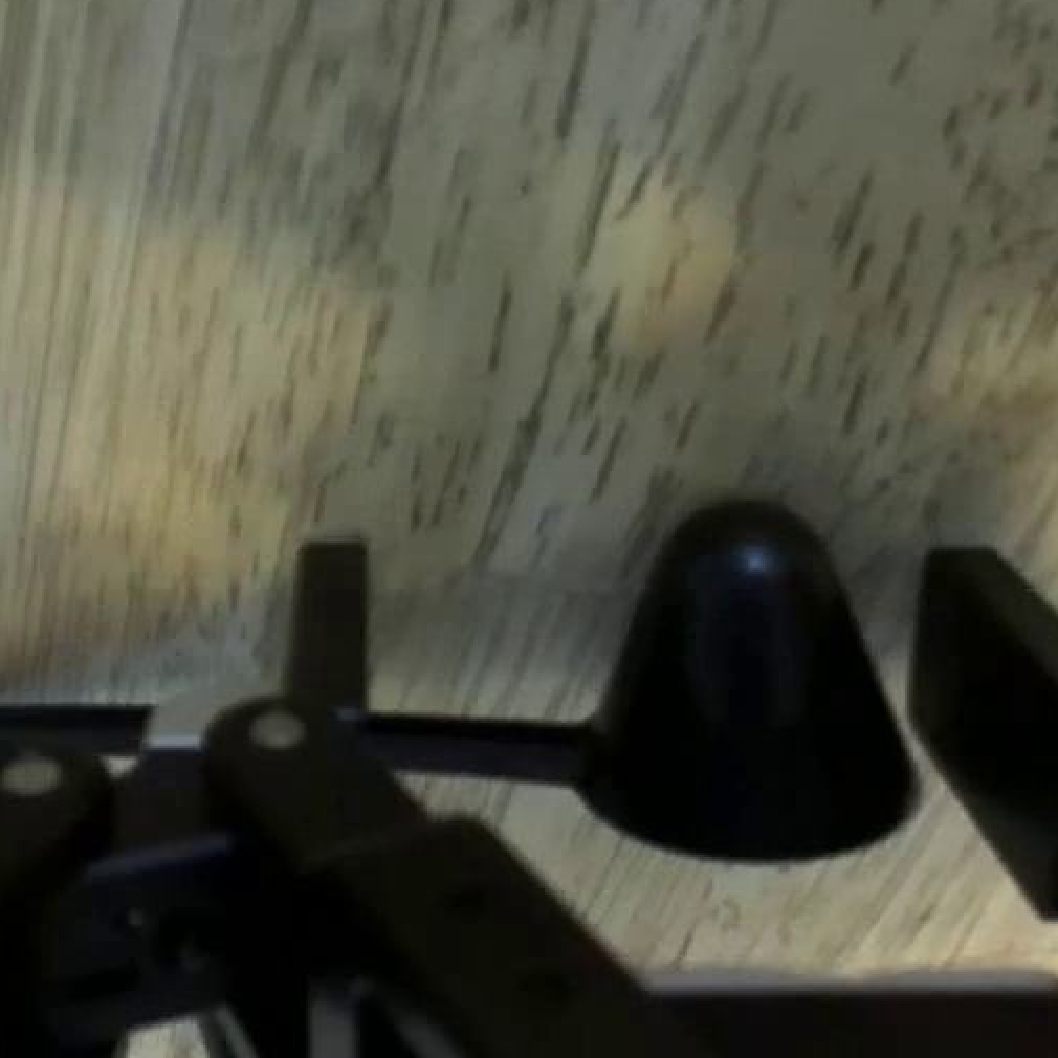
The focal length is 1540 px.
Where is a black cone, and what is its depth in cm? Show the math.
Pixel: (746, 759)
Opposite edges: (712, 858), (831, 563)
Size in the image = √((831 − 712)² + (858 − 563)²) = 318 px
Actual size ≈ 3.3 cm
Distance = focal length × actual size ÷ size in the image = 1540 × 3.3 ÷ 318 = 16.0 cm
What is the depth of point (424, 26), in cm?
13.1
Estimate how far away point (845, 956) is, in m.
0.209
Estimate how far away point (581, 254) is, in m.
0.144
